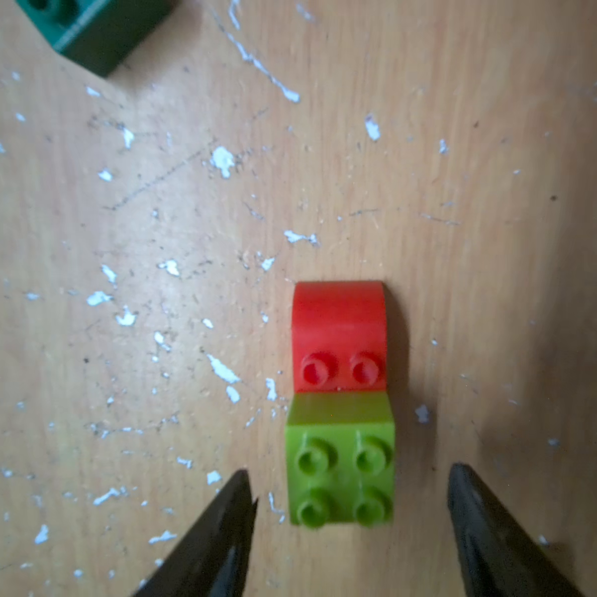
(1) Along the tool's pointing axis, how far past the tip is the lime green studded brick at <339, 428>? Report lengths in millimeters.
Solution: 6
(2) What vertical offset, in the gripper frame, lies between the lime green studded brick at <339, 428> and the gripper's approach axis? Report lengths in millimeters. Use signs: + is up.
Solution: +15
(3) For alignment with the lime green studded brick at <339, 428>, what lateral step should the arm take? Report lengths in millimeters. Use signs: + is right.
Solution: -2
